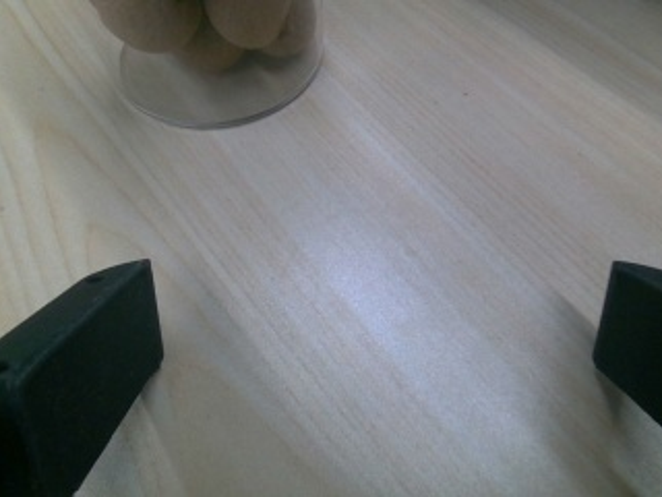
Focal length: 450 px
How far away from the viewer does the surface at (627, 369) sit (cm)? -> 8.6 cm
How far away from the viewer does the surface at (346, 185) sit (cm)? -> 15.3 cm
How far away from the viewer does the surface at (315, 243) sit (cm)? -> 14.2 cm
